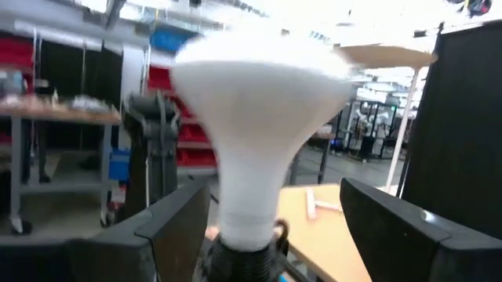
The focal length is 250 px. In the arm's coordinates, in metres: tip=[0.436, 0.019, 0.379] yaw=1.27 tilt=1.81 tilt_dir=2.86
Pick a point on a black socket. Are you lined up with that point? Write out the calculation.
Black socket: pixel (238, 262)
Going straight down, the gripper lands at: (276, 184)
Error right in the image ≈ -0.013 m
Error up in the image ≈ 0.013 m, after correcting for the viewing angle (in raw pixels, the point is below the landing spot)
Image right, in the arm's axes = (cos(yaw), sin(yaw)) = (cos(1.27), sin(1.27)) = (0.296, 0.955)
Image up, in the arm's axes = (-sin(yaw), cos(yaw)) = (-0.955, 0.296)
Move = error right × image right + error up × image up = -0.013 × (0.296, 0.955) + 0.013 × (-0.955, 0.296) = (-0.016, -0.009) m
Goal = tip + move = (0.436, 0.019) + (-0.016, -0.009) = (0.420, 0.010) m
Distance to move = √((-0.016)² + (-0.009)²) = 0.018 m
Lined up (within 0.02 m)? 0.018 < 0.02, so yes
